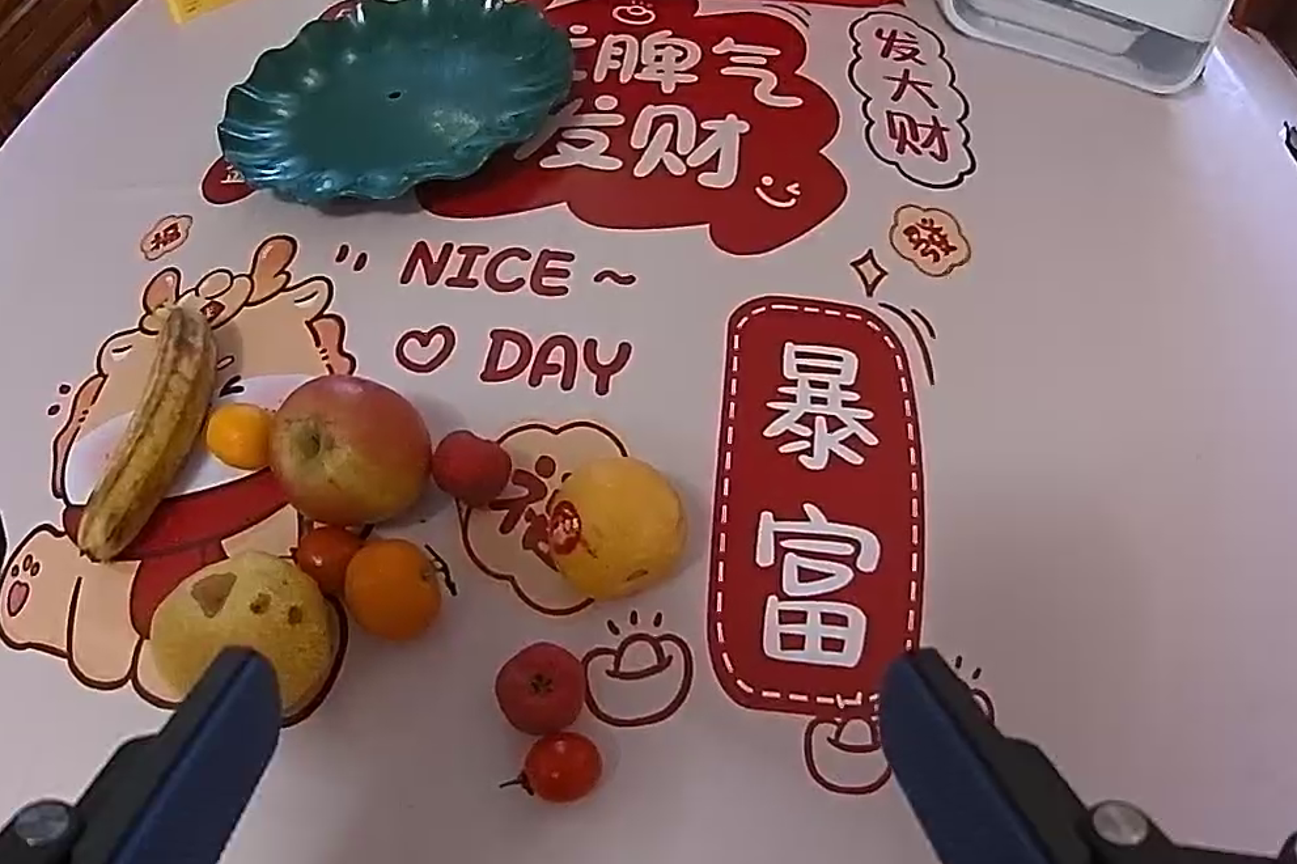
<question>If you cut the photo in half but wanted to keep the green leaf-shaped plate at pixel (x=382, y=100), which half would you throw away, left or right?</question>
<answer>right</answer>
<question>If the items were listed from top to bottom as they appear in the image, would the red apple at pixel (x=347, y=436) come after the small red tomato at pixel (x=543, y=678)?</question>
<answer>no</answer>
<question>If a scanner swept across the photo starting from its left edge, which would it reach first, the red apple at pixel (x=347, y=436) or the small red tomato at pixel (x=543, y=678)?</question>
<answer>the red apple</answer>
<question>Claim one says the small red tomato at pixel (x=543, y=678) is the smaller object; claim two says the red apple at pixel (x=347, y=436) is the smaller object. Which is right, claim two or claim one?</question>
<answer>claim one</answer>
<question>If you need the longer item, which of the red apple at pixel (x=347, y=436) or the small red tomato at pixel (x=543, y=678) should you not choose?</question>
<answer>the small red tomato</answer>
<question>Looking from the camera, where would a wedge on the small red tomato at pixel (x=543, y=678) stop it from drifting sideways into the red apple at pixel (x=347, y=436), right or left?</question>
<answer>left</answer>
